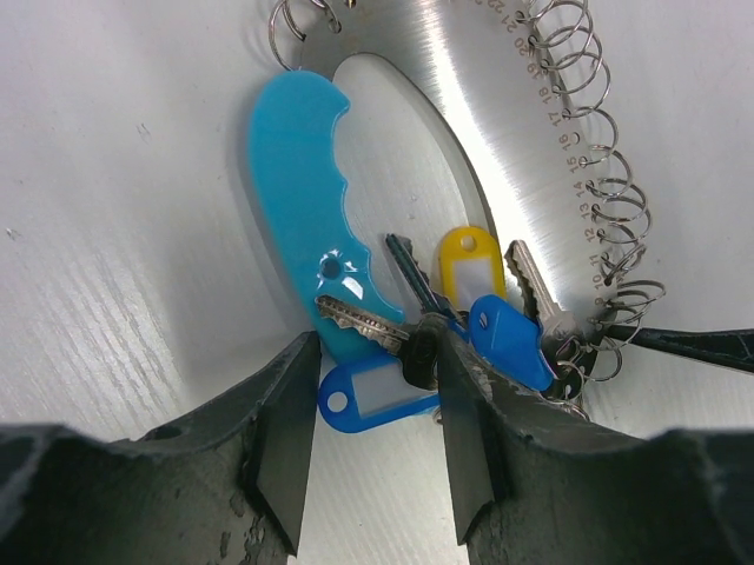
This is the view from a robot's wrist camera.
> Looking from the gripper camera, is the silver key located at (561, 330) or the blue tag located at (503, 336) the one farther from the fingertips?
The silver key.
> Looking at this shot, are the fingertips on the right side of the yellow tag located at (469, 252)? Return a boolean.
False
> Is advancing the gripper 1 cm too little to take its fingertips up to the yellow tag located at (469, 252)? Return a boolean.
True
